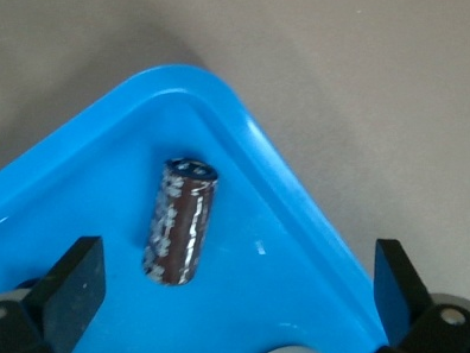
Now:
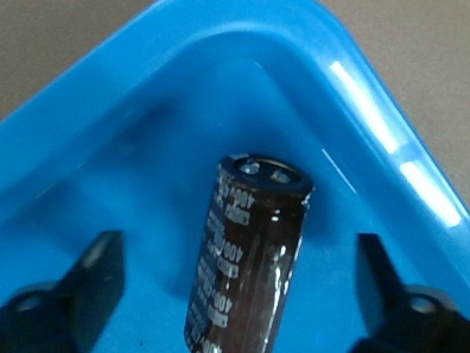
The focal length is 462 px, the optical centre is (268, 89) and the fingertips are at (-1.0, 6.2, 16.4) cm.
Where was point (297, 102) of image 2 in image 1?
[213, 131]
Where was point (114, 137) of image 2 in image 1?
[96, 152]
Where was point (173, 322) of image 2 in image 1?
[134, 260]
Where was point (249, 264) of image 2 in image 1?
[180, 219]
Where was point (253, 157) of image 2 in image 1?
[185, 160]
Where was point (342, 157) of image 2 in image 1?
[240, 162]
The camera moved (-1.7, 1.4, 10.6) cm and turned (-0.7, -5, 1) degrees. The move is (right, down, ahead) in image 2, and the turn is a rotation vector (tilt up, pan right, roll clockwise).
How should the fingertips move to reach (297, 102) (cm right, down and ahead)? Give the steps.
Same point in image 1: (213, 131)
Lens distortion: small
Without the rotation = (213, 131) rotated by (0.7, 5, -1) degrees = (254, 126)
Parallax in x = 254 − 297 = -43 px
Pixels from centre = 254 − 268 = -14 px
Depth = (focal length × move right − pixels from centre × move ahead) ÷ parallax = (462 × (-1.7) − (-14) × 10.6) ÷ (-43) = (-785.4 − (-148.4)) ÷ (-43) = -637 ÷ (-43) = 14.8 cm
Right of the camera = (x − centre x) × depth ÷ focal length = (297 − 268) × 14.8 ÷ 462 = 0.9 cm
Down from the camera = (y − centre y) × depth ÷ focal length = (102 − 89) × 14.8 ÷ 462 = 0.4 cm
Offset = (right, down, depth) − fingertips = (0.9, 0.4, 14.8) − (-1.0, 6.2, 16.4) = (1.9, -5.8, -1.6) cm
Between the fingers? no
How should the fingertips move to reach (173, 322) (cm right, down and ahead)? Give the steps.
Same point in image 1: (134, 260)
Lens distortion: small
Without the rotation = (134, 260) rotated by (0.7, 5, -1) degrees = (180, 252)
Parallax in y = 252 − 322 = -70 px
Pixels from centre = 252 − 89 = 163 px
Depth = (focal length × move down − pixels from centre × move ahead) ÷ parallax = (462 × 1.4 − 163 × 10.6) ÷ (-70) = (646.8 − 1727.8) ÷ (-70) = -1081 ÷ (-70) = 15.4 cm
Right of the camera = (x − centre x) × depth ÷ focal length = (173 − 268) × 15.4 ÷ 462 = -3.2 cm
Down from the camera = (y − centre y) × depth ÷ focal length = (322 − 89) × 15.4 ÷ 462 = 7.8 cm
Offset = (right, down, depth) − fingertips = (-3.2, 7.8, 15.4) − (-1.0, 6.2, 16.4) = (-2.2, 1.6, -1.0) cm
Between the fingers? maybe
